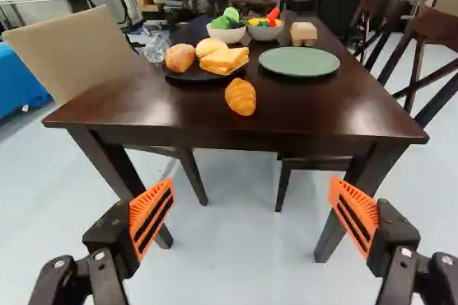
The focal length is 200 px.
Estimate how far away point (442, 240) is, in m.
0.883
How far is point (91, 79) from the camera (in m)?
0.803
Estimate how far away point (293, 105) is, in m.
0.446
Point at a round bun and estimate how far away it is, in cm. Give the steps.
Position in the image: (179, 57)
Opposite edges: (165, 58), (194, 58)
Size in the image = 194 - 165 = 29 px
Actual size ≈ 8.9 cm
Distance = focal length * actual size / size in the image = 200 * 8.9 / 29 = 61.4 cm
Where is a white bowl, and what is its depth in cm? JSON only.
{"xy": [228, 36], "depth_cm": 77.4}
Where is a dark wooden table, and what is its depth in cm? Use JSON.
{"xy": [351, 115], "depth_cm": 41.4}
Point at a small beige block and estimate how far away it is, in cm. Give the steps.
Position in the image: (303, 32)
Opposite edges: (290, 34), (316, 34)
Size in the image = 316 - 290 = 26 px
Actual size ≈ 10.1 cm
Distance = focal length * actual size / size in the image = 200 * 10.1 / 26 = 77.7 cm
